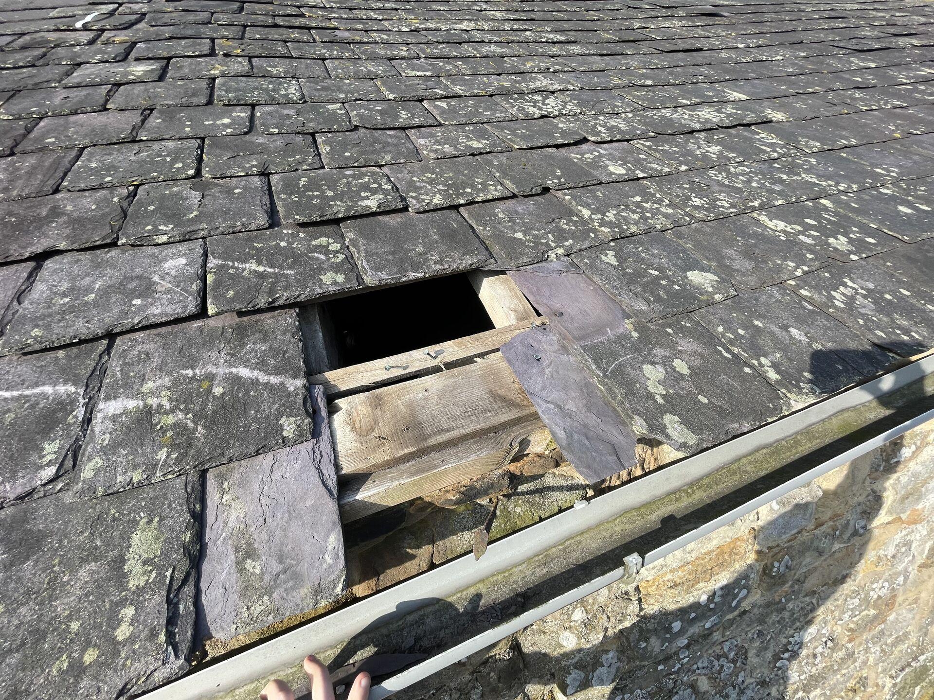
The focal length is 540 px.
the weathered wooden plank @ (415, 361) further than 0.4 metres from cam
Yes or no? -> Yes
